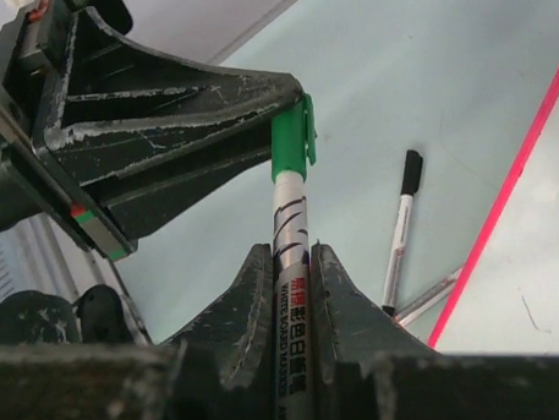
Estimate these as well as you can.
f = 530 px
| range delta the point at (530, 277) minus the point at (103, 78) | 6.7 cm. |
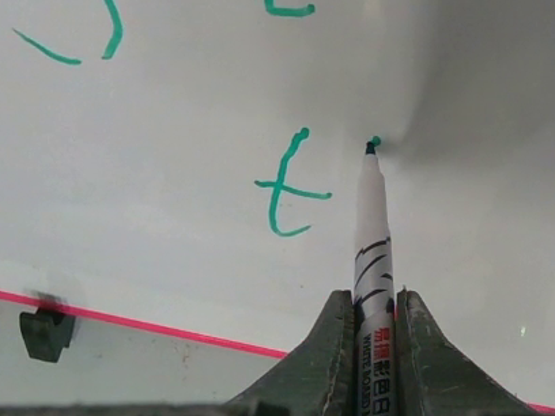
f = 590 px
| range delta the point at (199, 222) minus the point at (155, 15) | 5.8 cm. |
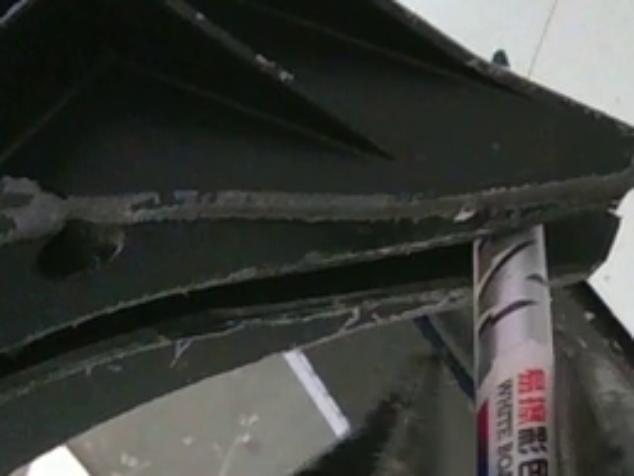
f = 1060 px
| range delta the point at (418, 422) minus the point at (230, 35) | -3.4 cm. |
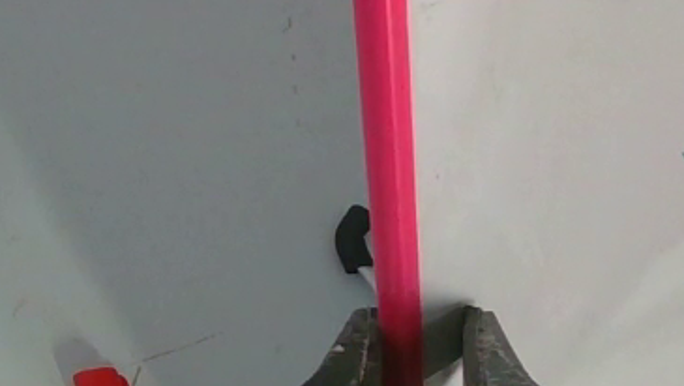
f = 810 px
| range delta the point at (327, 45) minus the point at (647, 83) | 16.4 cm. |
